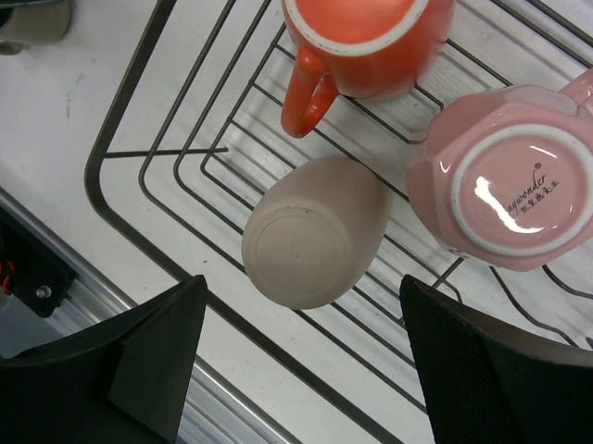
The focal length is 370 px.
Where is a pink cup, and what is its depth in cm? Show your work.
Location: (501, 173)
Edge pixels: (500, 90), (500, 265)
Size in the image = 265 − 90 = 175 px
Actual size ≈ 6.6 cm
Depth = focal length × actual size / size in the image = 370 × 6.6 / 175 = 14.0 cm
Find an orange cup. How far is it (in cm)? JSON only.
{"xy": [363, 48], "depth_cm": 13.7}
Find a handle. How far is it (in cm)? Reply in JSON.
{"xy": [311, 92], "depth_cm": 17.0}
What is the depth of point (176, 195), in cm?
31.9
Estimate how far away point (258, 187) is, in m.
0.298
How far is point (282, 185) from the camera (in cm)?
17.4
